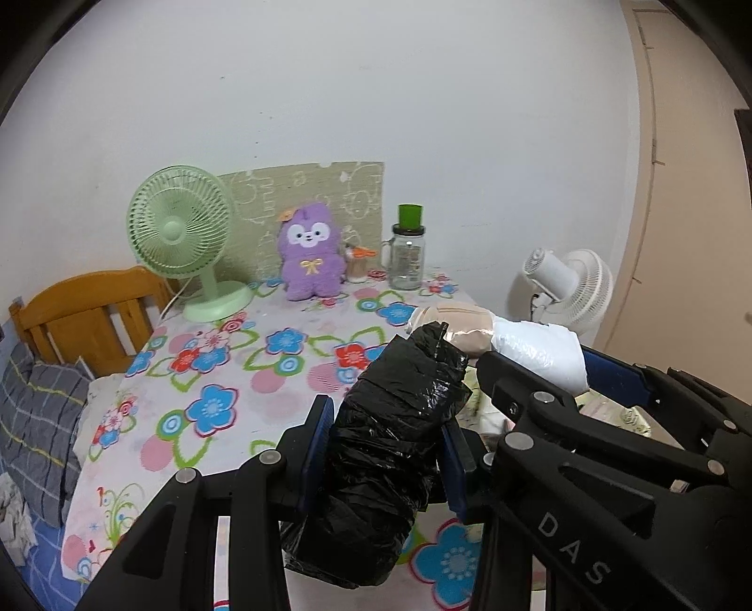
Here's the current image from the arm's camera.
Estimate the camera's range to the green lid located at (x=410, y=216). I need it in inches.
22.6 inches.
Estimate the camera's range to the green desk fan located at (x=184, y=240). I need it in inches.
15.8 inches.
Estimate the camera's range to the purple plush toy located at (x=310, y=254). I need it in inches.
23.0 inches.
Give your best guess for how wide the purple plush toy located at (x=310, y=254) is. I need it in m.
0.134 meters.
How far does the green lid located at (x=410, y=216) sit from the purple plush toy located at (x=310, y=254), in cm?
22.3 centimeters.
